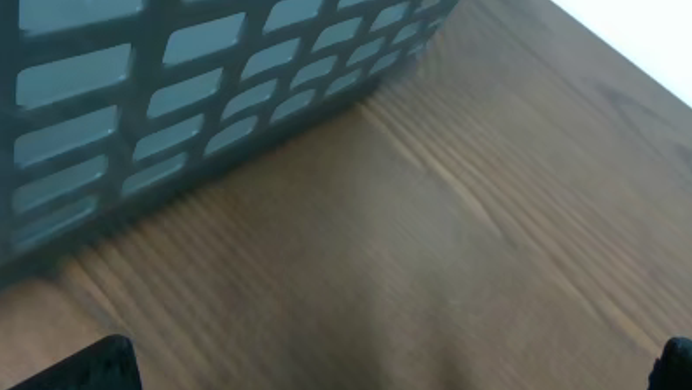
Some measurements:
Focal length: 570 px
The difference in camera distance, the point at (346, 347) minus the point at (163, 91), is 7.2 centimeters.
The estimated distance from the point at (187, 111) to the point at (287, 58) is 4.4 centimeters.
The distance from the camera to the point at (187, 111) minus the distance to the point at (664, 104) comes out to -33.8 centimeters.
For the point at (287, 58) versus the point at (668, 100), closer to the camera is the point at (287, 58).
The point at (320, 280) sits 26.6 centimeters from the camera.
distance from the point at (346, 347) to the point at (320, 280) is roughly 3.3 centimeters
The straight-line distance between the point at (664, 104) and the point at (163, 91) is 50.6 centimeters.
